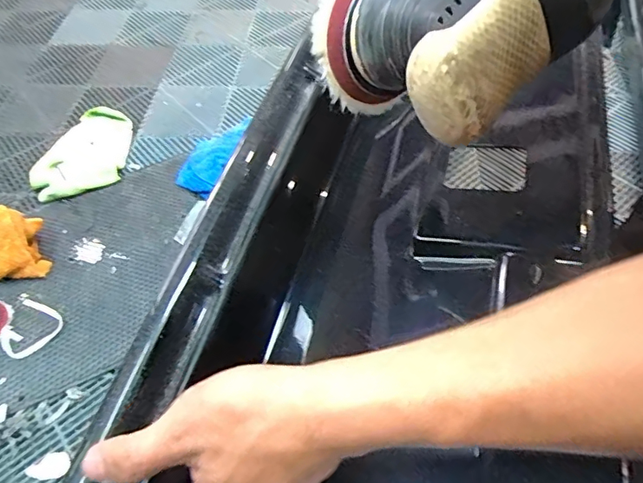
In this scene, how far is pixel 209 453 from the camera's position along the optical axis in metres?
0.233

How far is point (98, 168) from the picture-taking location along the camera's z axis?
3.496 ft

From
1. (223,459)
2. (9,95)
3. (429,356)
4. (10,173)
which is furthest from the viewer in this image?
(9,95)

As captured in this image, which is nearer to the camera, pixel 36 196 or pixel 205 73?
pixel 36 196

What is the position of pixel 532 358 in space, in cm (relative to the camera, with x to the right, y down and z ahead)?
(7.7, 4.3, 18.7)

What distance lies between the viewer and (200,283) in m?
0.352

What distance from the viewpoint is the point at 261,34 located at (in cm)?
137.0

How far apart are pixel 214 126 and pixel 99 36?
1.635 ft

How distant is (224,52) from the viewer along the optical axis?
134.1 cm

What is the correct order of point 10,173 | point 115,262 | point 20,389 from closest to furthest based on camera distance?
point 20,389
point 115,262
point 10,173

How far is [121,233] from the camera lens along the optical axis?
3.229ft

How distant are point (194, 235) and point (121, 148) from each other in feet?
2.776

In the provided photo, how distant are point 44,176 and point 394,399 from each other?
1.046 metres

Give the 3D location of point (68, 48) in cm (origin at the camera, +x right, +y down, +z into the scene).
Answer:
(-67.9, -51.7, 134.6)

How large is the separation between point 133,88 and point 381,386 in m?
1.226

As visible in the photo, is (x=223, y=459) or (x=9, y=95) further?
(x=9, y=95)

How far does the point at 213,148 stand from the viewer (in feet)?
3.522

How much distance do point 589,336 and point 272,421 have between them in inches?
5.23

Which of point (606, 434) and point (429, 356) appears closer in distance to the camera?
point (606, 434)

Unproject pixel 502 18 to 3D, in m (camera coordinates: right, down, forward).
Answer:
(0.087, -0.107, 0.245)

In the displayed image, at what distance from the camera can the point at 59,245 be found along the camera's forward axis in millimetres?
956

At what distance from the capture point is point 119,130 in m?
1.146

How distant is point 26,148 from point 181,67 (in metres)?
0.423
